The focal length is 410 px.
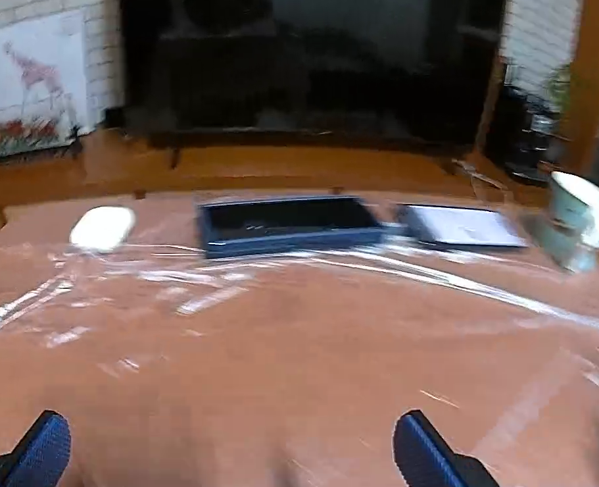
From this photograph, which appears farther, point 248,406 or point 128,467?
point 248,406

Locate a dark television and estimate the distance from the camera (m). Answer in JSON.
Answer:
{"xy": [310, 31], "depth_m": 1.105}

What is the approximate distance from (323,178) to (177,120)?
0.476 m

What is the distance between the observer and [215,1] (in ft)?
3.250

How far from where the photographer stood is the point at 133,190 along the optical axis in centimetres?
107.4

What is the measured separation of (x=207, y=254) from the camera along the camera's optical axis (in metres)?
0.302

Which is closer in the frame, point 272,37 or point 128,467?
point 128,467

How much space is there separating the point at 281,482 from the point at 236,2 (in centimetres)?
117.5

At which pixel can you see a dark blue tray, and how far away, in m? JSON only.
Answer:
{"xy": [290, 225], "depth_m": 0.335}

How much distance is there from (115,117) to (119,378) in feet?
4.881

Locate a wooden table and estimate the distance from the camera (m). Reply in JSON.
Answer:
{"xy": [233, 353], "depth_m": 0.240}

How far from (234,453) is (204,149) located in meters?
1.188

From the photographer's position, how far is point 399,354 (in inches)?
10.14

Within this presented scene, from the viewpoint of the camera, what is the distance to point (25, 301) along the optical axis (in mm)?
249

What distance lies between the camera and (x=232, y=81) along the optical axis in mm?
1140

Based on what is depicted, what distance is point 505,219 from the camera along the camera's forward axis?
43.3 centimetres

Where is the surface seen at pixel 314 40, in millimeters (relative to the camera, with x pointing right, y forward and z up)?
(68, 1124, 619)

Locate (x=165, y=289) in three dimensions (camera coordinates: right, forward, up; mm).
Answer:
(-96, 278, -32)

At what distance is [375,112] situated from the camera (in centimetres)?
130.1

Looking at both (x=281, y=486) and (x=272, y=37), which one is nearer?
(x=281, y=486)
